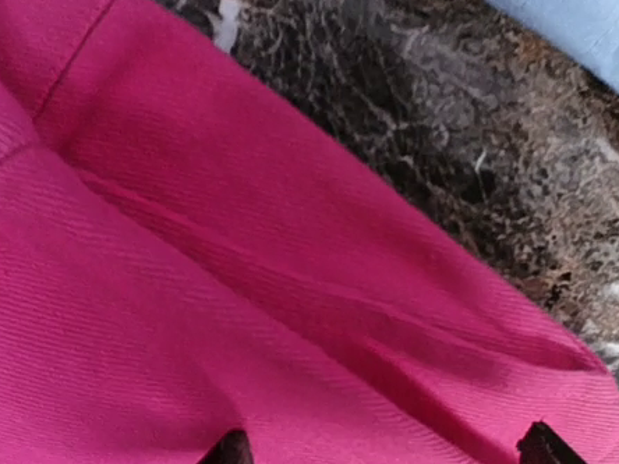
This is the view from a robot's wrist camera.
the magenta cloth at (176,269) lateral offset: left 4.2 centimetres
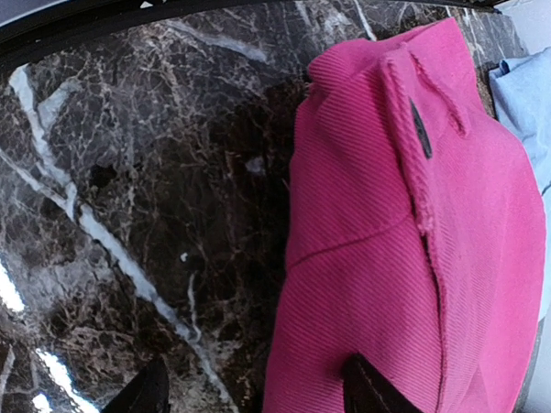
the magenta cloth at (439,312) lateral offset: right 5.7 centimetres
